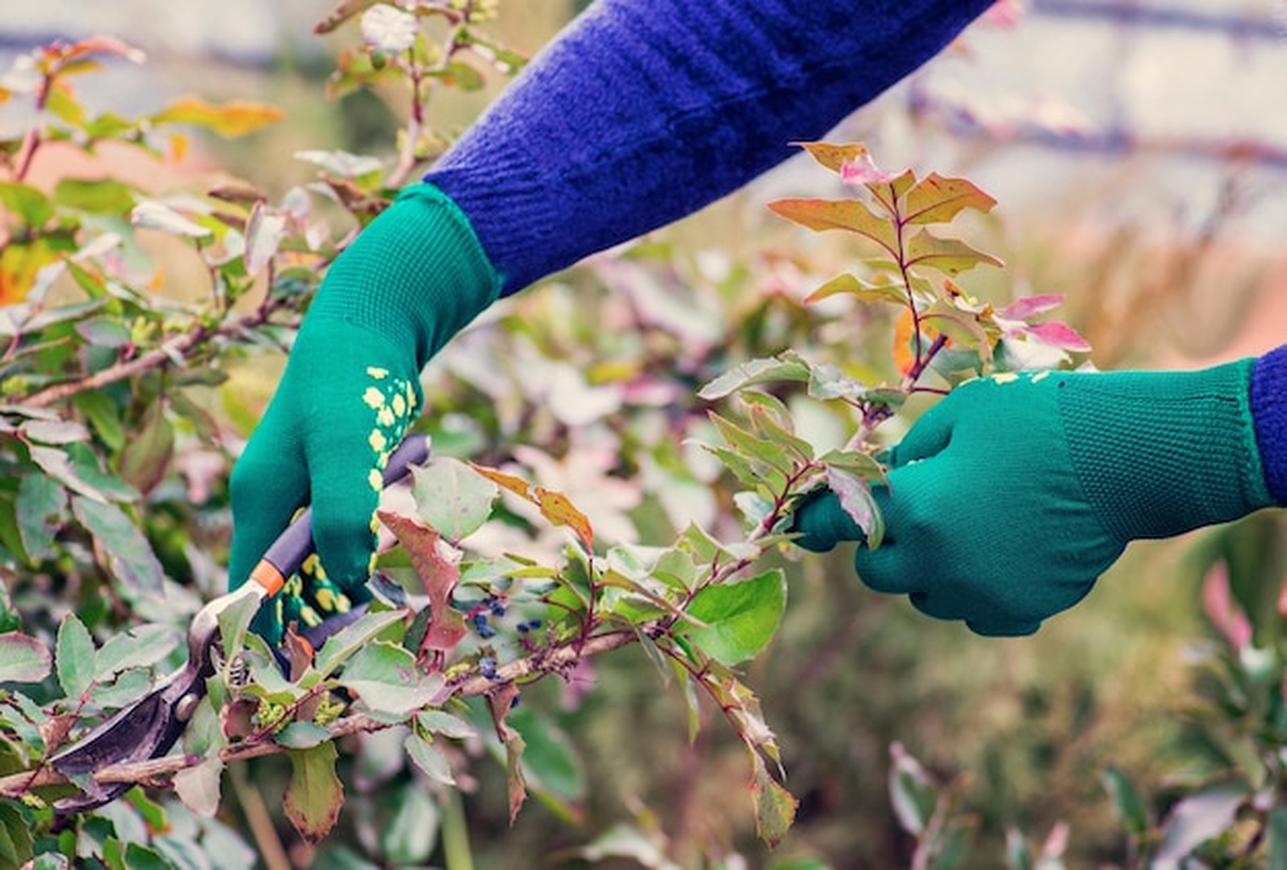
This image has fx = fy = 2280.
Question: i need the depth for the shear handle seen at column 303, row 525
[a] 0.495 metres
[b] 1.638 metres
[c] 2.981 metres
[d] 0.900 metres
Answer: d

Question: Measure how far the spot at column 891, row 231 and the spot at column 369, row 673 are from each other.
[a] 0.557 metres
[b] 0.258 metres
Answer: b

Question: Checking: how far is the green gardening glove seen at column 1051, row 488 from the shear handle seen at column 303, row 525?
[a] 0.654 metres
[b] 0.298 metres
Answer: b

